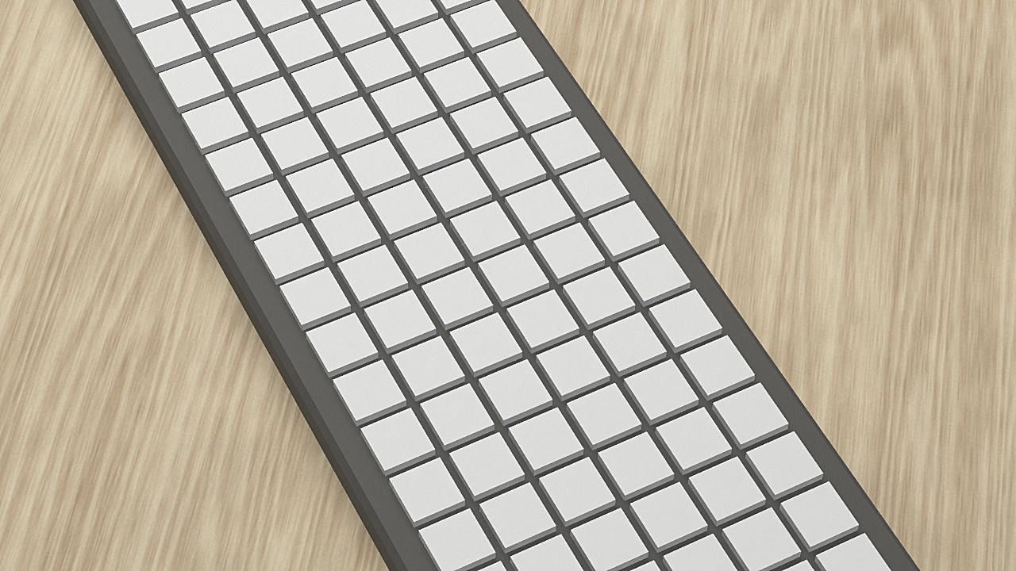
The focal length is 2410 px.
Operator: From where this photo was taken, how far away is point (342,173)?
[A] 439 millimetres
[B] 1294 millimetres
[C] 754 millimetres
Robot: [C] 754 millimetres
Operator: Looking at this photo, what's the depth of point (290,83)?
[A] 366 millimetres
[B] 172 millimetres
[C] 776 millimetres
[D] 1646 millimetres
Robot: [C] 776 millimetres
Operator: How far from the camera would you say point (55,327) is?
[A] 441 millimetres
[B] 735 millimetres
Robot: [B] 735 millimetres
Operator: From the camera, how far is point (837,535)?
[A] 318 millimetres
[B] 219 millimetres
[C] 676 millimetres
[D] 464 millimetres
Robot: [C] 676 millimetres
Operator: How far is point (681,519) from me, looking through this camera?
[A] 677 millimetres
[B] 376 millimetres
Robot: [A] 677 millimetres
